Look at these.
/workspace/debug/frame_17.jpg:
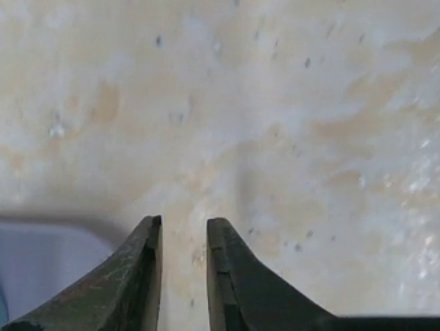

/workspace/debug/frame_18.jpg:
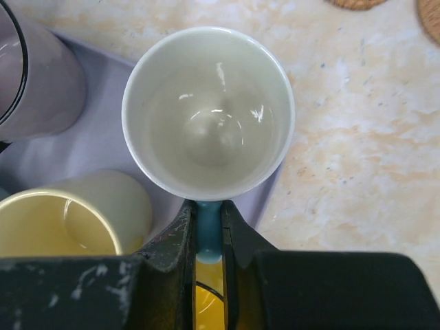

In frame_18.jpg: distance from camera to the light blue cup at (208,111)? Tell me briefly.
Approximately 16.1 centimetres.
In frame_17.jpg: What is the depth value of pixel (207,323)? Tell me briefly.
About 23.8 centimetres.
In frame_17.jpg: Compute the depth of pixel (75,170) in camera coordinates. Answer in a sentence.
The camera is 24.0 centimetres from pixel (75,170).
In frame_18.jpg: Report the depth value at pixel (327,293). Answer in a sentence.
It's 3.1 centimetres away.
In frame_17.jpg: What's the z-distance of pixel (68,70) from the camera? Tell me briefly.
Maybe 23.7 centimetres.
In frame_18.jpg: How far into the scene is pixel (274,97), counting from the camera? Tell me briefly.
Maybe 13.8 centimetres.
